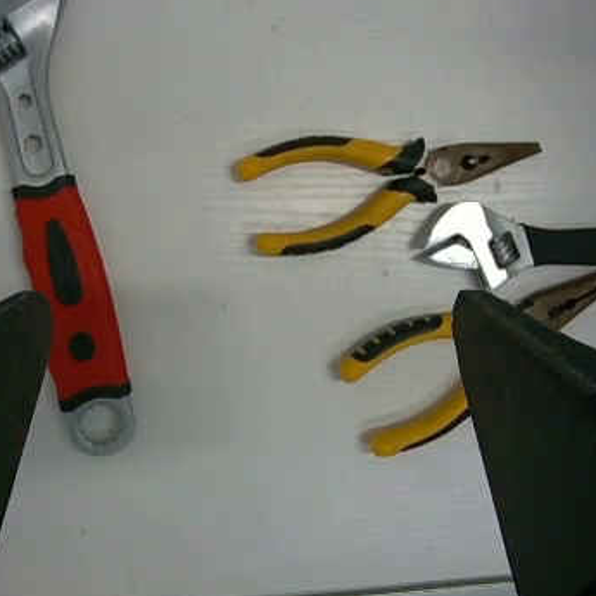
If the image were flipped vertically, which would be further left, the pliers seen at [422, 168] or the red-handled adjustable wrench seen at [0, 40]?
the red-handled adjustable wrench
Using screen coordinates where y increases downward, is the dy needed to move a cursor from the pliers seen at [422, 168] to the red-handled adjustable wrench seen at [0, 40] positive or negative?
negative
Which word wrongly describes where the red-handled adjustable wrench seen at [0, 40] is relative to the pliers seen at [422, 168], left or right?
right
